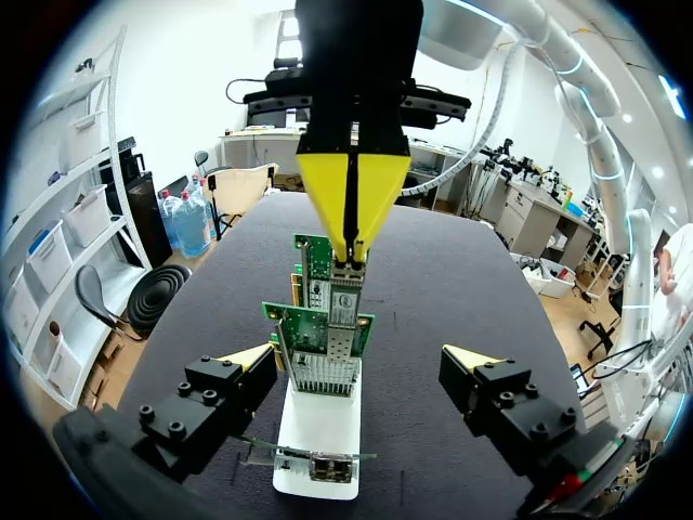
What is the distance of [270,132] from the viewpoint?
2.010 meters

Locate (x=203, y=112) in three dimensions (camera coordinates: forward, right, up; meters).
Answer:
(1.591, -1.638, 1.626)

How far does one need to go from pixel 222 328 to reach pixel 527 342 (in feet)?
1.551

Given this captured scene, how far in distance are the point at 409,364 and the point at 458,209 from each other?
276.2cm

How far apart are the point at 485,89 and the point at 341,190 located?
325.6 centimetres

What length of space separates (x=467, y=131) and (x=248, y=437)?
3205mm

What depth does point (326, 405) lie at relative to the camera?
0.198 m

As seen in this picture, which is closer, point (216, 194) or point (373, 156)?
point (373, 156)

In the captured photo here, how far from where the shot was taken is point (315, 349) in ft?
0.492

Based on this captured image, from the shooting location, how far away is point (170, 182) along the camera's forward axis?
1.532 m

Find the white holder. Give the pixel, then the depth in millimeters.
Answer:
(315, 434), 171 millimeters

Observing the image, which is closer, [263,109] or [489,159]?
[263,109]

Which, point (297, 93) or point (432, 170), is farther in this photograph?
point (432, 170)

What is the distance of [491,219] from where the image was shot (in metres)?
2.115

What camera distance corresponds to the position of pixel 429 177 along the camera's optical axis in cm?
230.1

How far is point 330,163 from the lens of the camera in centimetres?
10.0

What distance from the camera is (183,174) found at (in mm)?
1685

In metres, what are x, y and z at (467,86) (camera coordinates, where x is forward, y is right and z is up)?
(1.922, 1.366, 2.217)
